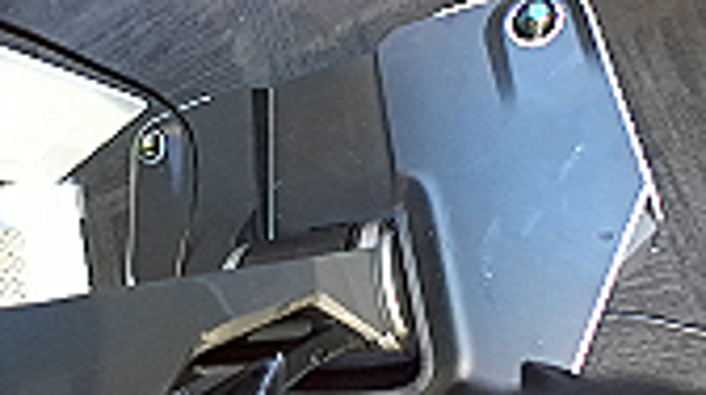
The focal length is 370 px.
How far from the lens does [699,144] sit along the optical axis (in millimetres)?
488
